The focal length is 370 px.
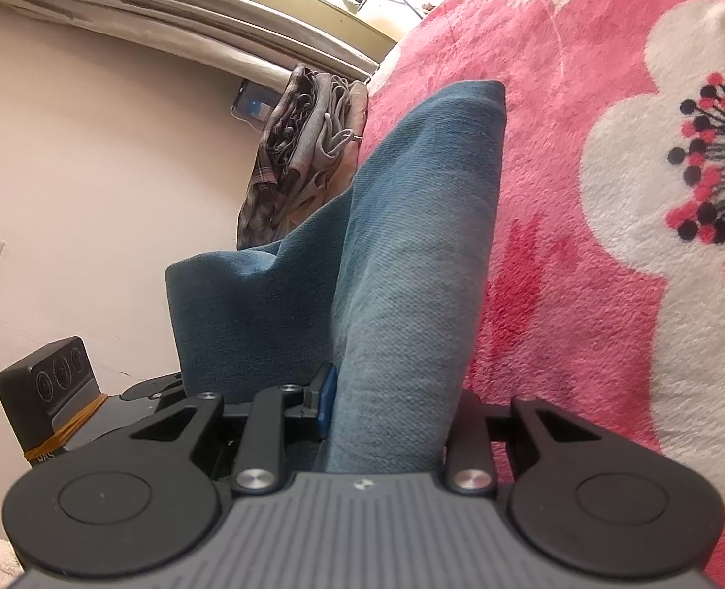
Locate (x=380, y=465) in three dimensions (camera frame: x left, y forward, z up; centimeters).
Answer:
(-0.4, 7.6, -3.8)

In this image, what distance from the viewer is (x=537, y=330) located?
0.542 feet

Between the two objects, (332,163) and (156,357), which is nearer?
(332,163)

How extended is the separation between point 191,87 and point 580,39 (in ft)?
5.241

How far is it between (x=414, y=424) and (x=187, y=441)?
0.049 metres

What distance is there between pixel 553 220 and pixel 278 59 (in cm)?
150.8

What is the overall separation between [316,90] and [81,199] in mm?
1044

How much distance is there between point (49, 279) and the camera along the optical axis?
88.6cm

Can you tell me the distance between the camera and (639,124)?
0.436ft

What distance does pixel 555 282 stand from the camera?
0.538ft

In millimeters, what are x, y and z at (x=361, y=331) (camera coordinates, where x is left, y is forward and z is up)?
(0, 89, -9)

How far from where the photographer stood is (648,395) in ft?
0.349

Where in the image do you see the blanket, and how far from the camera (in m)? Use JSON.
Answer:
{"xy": [579, 230], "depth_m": 0.158}

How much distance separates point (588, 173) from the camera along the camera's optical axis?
159mm

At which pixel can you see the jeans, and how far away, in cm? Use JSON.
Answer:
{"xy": [420, 230], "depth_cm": 8.9}

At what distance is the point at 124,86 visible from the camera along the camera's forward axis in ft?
3.644

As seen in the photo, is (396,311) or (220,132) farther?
(220,132)

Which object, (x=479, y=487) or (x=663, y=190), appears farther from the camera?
(x=663, y=190)

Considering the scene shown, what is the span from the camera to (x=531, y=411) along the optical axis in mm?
81
